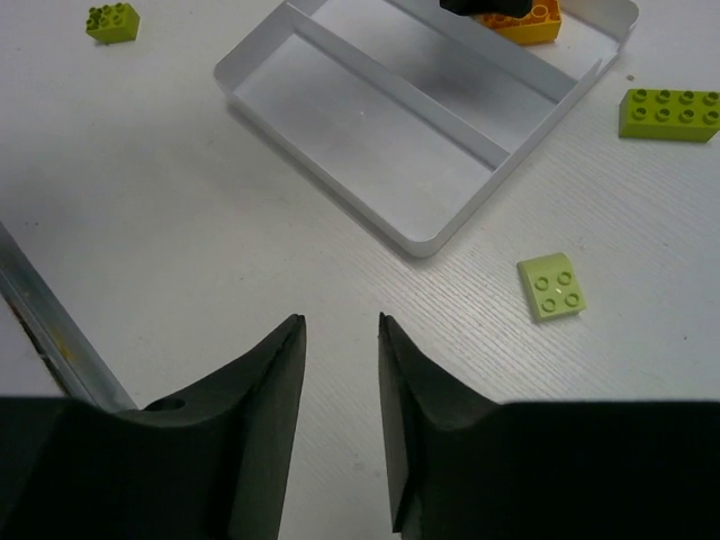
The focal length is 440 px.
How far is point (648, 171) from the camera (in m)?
0.34
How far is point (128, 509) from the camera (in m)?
0.05
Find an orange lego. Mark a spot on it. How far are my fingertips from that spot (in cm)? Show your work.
Where the fingertips would meet: at (341, 325), depth ≈ 14.9 cm
Orange lego: at (538, 27), depth ≈ 36.8 cm
Forward = object depth - fingertip depth = 36.8 - 14.9 = 21.9 cm
Right of the fingertips ≈ 15.7 cm
Down from the fingertips ≈ -22.7 cm
Straight-line distance = sqrt(forward^2 + right^2 + down^2) = sqrt(21.9^2 + 15.7^2 + (-22.7)^2) = 35.2 cm
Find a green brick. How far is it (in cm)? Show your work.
Location: (668, 115)
Opposite edges: (668, 140), (671, 90)
Span in the image = sqrt((671 - 668)^2 + (140 - 90)^2) = 50 px
Real span ≈ 3.6 cm
Distance from the camera = focal length * real span / span in the image = 440 * 3.6 / 50 = 31.7 cm
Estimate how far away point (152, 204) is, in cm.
41.4
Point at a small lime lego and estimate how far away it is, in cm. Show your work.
Location: (114, 23)
Opposite edges: (86, 27), (138, 19)
Span in the image = sqrt((138 - 86)^2 + (27 - 19)^2) = 53 px
Real span ≈ 5.4 cm
Distance from the camera = focal length * real span / span in the image = 440 * 5.4 / 53 = 44.8 cm
